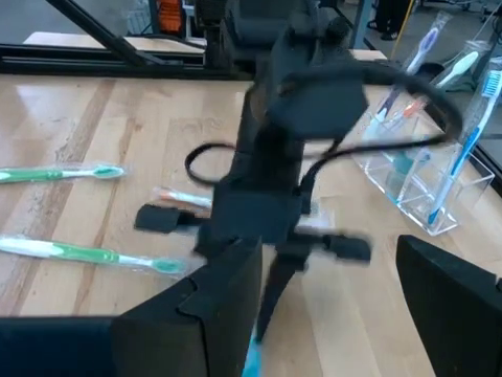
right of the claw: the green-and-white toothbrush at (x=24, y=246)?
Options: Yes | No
No
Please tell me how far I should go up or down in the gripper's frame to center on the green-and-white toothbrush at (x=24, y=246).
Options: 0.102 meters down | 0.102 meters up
0.102 meters down
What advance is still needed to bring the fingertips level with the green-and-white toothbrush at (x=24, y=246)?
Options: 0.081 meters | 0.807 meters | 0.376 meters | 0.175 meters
0.175 meters
